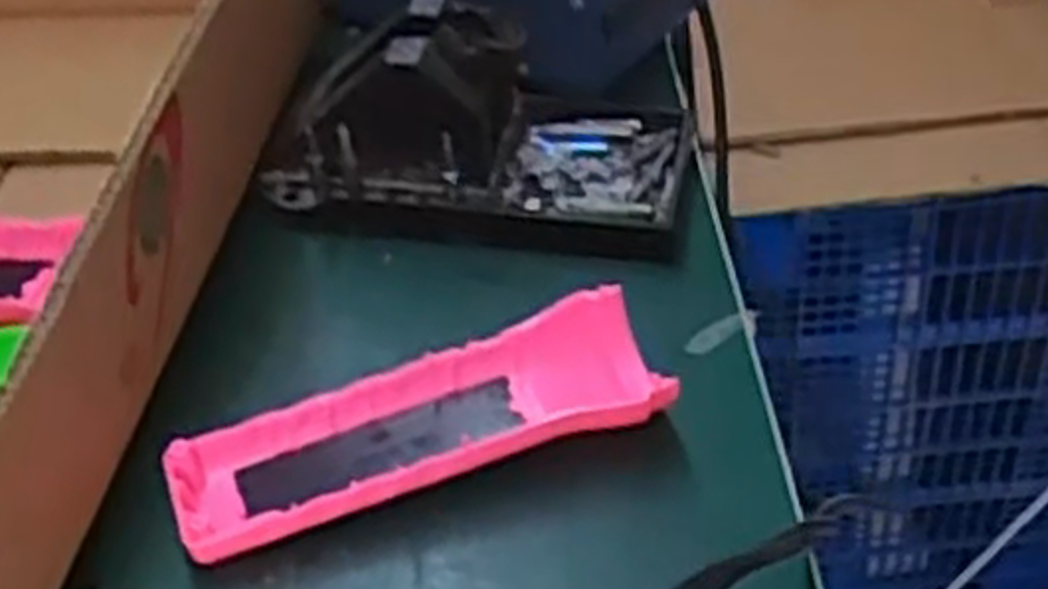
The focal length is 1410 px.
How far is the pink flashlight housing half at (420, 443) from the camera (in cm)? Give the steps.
Endpoints: (171, 503), (639, 347)
Actual size ≈ 15.6 cm
Size in pixels = √((639 - 171)² + (503 - 347)²) = 493 px
Depth = focal length × actual size / size in pixels = 1410 × 15.6 / 493 = 44.6 cm
